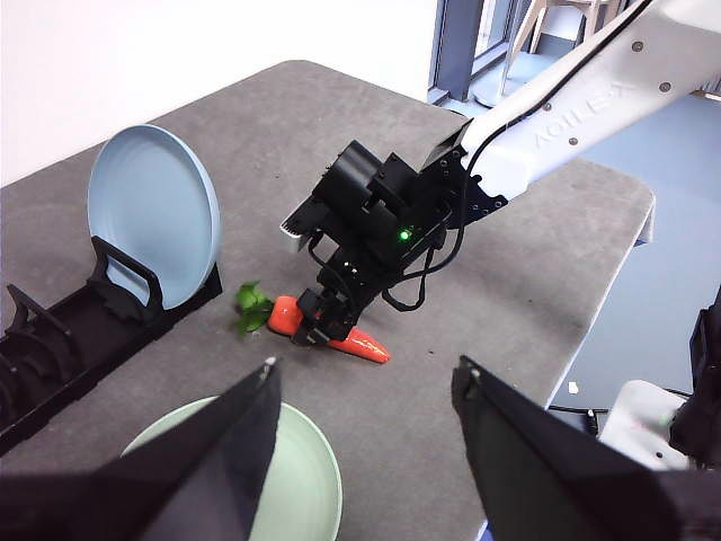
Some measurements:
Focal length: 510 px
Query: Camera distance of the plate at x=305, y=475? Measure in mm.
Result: Roughly 462 millimetres
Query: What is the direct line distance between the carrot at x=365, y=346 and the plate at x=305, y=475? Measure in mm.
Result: Roughly 144 millimetres
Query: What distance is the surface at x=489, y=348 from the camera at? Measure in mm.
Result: Roughly 577 millimetres
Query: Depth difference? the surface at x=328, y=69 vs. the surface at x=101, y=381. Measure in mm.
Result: Roughly 569 millimetres
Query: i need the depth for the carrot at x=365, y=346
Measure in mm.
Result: Roughly 548 millimetres
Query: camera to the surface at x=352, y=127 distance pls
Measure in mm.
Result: Roughly 922 millimetres
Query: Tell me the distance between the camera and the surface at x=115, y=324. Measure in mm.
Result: Roughly 570 millimetres
